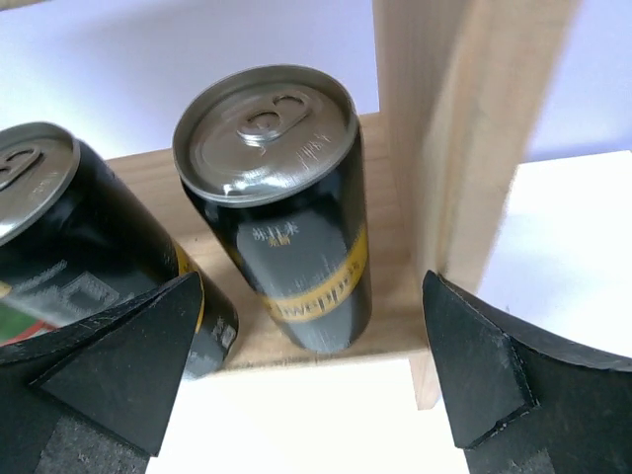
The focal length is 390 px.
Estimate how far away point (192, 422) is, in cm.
41.9
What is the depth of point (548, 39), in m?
0.068
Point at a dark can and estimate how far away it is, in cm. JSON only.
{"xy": [269, 140], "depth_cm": 10.8}
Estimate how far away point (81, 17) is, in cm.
36.4
